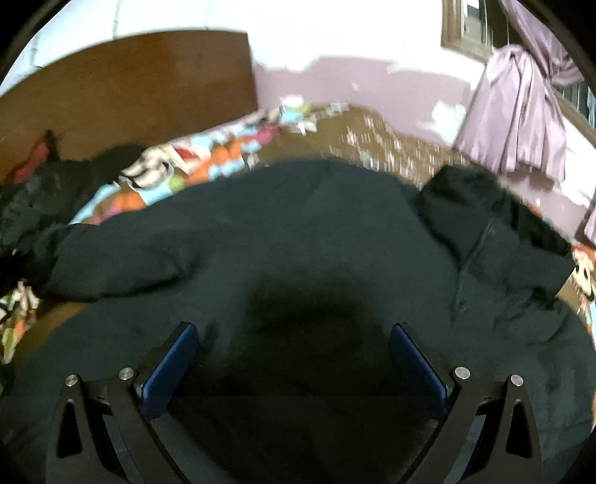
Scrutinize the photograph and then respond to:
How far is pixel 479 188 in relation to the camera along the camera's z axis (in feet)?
0.56

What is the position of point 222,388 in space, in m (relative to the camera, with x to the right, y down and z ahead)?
(-0.039, 0.069, 0.104)

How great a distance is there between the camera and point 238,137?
1.873ft

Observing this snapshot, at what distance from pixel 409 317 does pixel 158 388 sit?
14.8 cm

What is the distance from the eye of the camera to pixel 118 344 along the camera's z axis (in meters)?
0.11

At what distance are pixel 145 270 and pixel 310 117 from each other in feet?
2.09

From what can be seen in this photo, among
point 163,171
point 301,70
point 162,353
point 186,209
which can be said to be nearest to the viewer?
point 162,353

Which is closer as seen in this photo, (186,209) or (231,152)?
(186,209)

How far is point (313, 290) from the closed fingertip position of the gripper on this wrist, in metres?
0.02

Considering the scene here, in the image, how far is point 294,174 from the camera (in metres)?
0.22

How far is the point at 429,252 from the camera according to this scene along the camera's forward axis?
0.565 feet

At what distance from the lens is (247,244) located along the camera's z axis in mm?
160

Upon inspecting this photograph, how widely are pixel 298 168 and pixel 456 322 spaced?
0.679ft

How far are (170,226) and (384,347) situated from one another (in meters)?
0.18

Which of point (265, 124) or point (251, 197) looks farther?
point (265, 124)

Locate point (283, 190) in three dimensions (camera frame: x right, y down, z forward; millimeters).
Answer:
(-10, -62, 199)

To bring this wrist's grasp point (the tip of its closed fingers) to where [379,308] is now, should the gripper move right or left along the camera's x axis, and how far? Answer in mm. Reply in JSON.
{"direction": "right", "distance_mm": 54}

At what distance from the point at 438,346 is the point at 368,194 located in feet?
0.48

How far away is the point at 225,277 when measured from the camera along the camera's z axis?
14.3 centimetres

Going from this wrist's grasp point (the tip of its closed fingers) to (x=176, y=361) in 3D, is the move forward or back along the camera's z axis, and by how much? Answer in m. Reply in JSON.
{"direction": "back", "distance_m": 0.047}

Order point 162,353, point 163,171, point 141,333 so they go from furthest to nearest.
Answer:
point 163,171
point 141,333
point 162,353

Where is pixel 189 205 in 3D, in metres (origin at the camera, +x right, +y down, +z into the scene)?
(-0.095, -0.049, 0.190)

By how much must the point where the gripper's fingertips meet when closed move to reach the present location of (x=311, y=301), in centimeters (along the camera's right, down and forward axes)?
(1.0, -1.1, 0.8)

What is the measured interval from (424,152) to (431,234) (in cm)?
54.2

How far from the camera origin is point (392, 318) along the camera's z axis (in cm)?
13.4

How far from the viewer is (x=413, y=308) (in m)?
0.14

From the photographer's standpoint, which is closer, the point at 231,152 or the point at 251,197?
the point at 251,197
